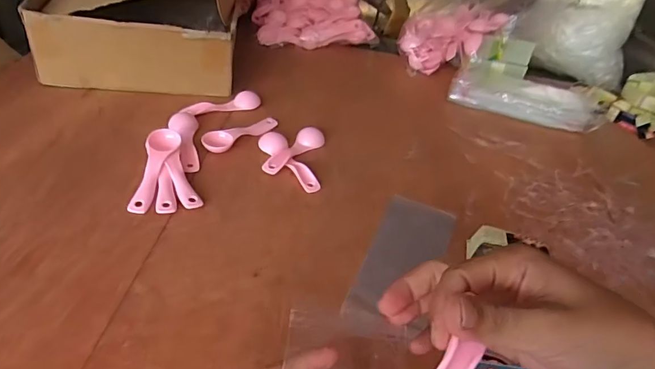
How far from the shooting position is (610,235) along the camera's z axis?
521mm

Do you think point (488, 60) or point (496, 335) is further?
point (488, 60)

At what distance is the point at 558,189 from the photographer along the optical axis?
570 millimetres

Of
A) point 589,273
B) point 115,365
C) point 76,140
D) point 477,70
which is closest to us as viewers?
point 115,365

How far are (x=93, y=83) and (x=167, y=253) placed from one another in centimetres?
33.5

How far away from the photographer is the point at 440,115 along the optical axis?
685 mm

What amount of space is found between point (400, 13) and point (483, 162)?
16.30 inches

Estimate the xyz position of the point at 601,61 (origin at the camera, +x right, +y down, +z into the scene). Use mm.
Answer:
(476, -214, 829)

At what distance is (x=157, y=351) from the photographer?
1.057ft

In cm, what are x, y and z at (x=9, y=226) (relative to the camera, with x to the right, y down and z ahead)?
(-29.3, 3.9, 39.3)

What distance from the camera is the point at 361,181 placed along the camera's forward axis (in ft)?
1.743

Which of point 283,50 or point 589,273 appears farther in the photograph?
point 283,50

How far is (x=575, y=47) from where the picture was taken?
81.7 centimetres

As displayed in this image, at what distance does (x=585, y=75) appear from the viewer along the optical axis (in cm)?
84.0

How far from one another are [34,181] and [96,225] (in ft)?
0.321

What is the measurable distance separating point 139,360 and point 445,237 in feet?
1.013

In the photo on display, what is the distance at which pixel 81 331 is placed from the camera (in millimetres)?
325

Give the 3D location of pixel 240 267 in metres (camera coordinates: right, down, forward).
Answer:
(-0.079, 0.075, 0.398)

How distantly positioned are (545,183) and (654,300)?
0.177 meters

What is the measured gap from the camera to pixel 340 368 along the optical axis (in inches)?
9.23

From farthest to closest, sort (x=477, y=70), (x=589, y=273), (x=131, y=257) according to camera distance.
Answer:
1. (x=477, y=70)
2. (x=589, y=273)
3. (x=131, y=257)

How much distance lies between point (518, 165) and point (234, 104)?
392 millimetres

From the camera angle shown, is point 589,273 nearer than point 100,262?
No
